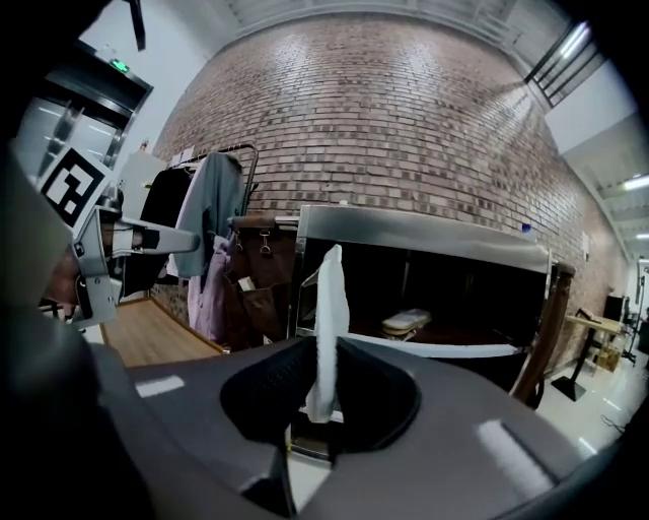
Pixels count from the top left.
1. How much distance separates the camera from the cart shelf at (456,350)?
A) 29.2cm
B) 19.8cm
A)
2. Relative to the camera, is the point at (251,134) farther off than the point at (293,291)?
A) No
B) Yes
B)
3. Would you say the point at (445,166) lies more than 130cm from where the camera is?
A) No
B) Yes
A)
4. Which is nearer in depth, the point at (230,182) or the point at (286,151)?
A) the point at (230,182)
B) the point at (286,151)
A)
